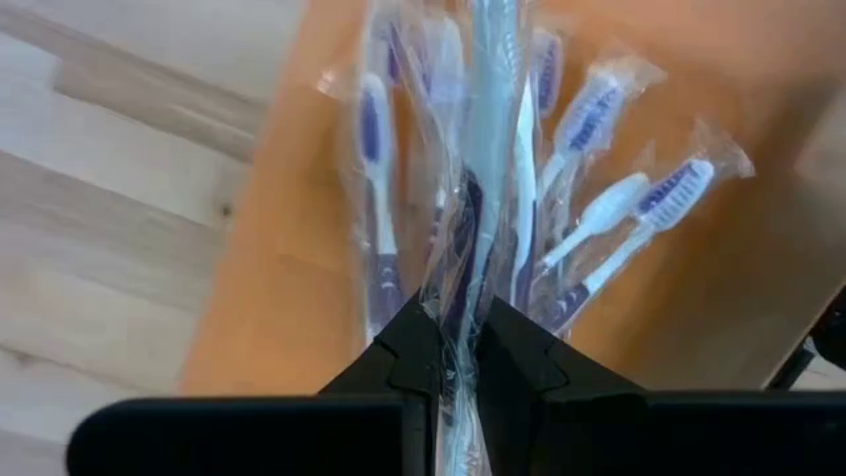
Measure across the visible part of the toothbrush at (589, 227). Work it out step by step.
Real size ≈ 5.5 cm
Edge pixels: (546, 271), (644, 173)
Size in pixels = sqrt((644 - 546)^2 + (271 - 173)^2) = 139 px
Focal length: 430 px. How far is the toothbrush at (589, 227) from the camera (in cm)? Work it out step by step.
Distance = focal length * real size / size in pixels = 430 * 5.5 / 139 = 17.0 cm
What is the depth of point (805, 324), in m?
0.166
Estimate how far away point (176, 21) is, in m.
0.160
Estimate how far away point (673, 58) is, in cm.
17.8
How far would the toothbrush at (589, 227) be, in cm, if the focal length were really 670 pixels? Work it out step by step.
Distance = focal length * real size / size in pixels = 670 * 5.5 / 139 = 26.5 cm
